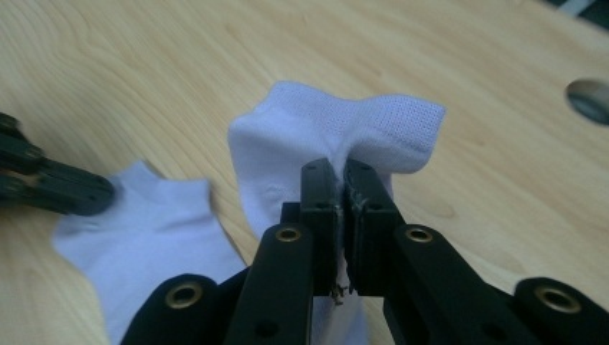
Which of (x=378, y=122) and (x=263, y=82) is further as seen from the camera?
(x=263, y=82)

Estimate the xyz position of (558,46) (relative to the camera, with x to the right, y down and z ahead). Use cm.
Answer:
(23.3, -11.6, 28.3)

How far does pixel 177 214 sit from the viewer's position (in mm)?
199

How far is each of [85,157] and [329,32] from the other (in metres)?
0.23

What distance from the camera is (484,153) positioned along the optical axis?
0.754ft

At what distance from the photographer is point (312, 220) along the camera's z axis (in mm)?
77

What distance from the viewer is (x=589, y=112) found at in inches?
9.74

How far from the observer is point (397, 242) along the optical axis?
0.07m

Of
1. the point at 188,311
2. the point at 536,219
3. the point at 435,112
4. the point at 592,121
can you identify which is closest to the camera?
the point at 188,311

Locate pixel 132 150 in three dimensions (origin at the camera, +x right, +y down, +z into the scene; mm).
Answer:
(-128, -17, 232)

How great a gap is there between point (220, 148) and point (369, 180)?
164 millimetres

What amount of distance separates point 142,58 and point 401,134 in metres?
0.27

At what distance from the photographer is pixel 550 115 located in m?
0.25

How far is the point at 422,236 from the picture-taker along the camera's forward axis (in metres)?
0.07

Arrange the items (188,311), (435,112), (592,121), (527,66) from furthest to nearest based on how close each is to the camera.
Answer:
1. (527,66)
2. (592,121)
3. (435,112)
4. (188,311)

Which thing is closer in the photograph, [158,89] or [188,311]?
[188,311]

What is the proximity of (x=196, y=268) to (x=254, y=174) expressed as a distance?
0.10m

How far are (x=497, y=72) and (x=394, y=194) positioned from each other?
0.16m

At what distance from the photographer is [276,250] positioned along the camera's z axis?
6.7 centimetres

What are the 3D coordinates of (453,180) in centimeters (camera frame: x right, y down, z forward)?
(10.6, 0.5, 22.0)

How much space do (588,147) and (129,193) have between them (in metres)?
0.33

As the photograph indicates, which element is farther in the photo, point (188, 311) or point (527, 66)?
point (527, 66)

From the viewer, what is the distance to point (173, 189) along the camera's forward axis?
0.21 metres
